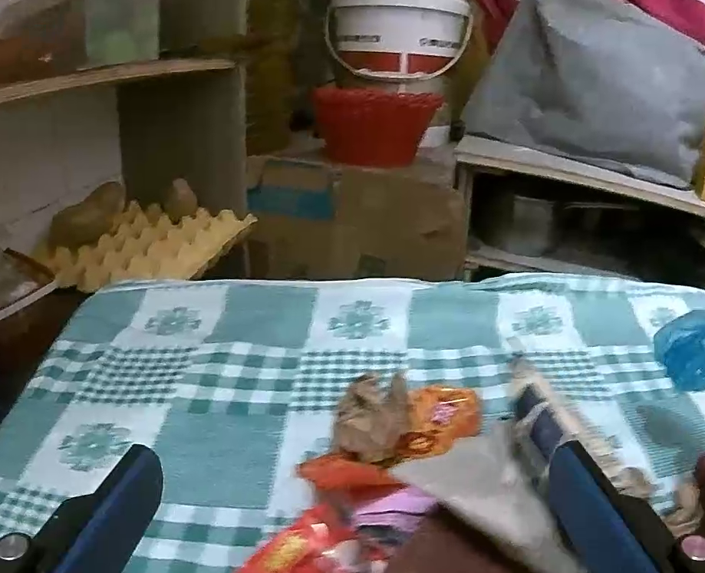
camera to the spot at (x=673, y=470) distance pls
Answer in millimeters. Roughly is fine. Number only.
242
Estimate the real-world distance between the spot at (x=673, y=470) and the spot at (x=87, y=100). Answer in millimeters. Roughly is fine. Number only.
918
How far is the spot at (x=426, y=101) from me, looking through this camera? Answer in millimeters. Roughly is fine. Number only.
753
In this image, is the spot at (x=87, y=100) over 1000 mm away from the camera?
No.
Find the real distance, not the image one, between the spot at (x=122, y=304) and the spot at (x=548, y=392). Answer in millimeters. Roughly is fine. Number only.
375
